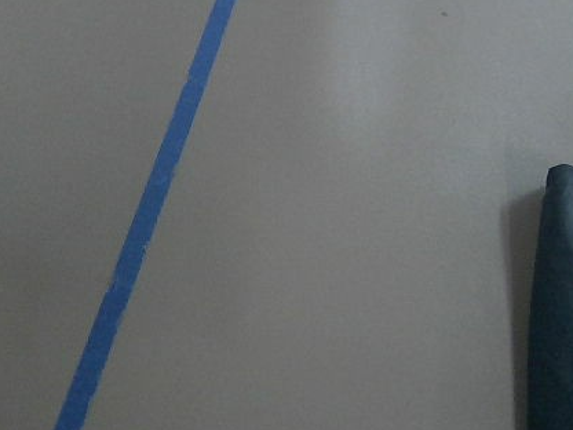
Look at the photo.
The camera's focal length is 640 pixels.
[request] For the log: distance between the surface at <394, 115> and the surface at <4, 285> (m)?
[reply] 0.200 m
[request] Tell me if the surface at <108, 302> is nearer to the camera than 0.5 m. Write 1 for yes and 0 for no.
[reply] 1
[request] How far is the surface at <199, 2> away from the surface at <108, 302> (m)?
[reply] 0.161 m
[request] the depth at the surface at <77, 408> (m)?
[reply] 0.258 m
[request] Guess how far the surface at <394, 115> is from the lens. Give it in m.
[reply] 0.334 m
